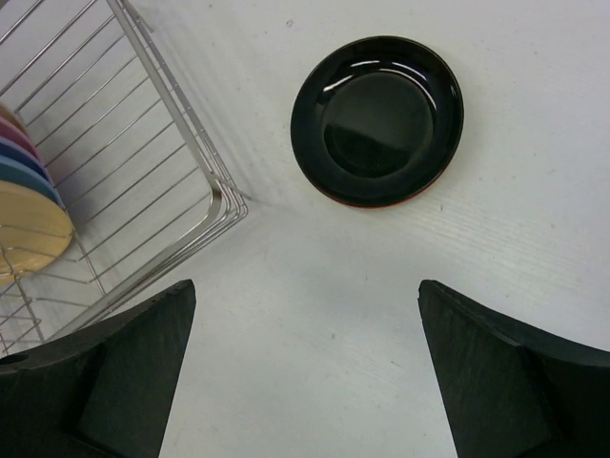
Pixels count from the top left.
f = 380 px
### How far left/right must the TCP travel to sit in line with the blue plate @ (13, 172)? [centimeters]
27.7 centimeters to the left, more or less.

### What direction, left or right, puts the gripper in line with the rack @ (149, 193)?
Left!

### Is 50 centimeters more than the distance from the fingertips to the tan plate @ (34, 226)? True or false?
true

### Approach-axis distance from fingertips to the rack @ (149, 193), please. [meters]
Approx. 0.232 meters.

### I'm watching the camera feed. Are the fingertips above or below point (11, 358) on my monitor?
The fingertips appear above point (11, 358) in the picture.

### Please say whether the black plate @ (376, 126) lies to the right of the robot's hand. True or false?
true

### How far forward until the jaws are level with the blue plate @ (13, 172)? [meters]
I'd say 0.197 meters.

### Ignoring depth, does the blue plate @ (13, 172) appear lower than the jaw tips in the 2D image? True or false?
False.

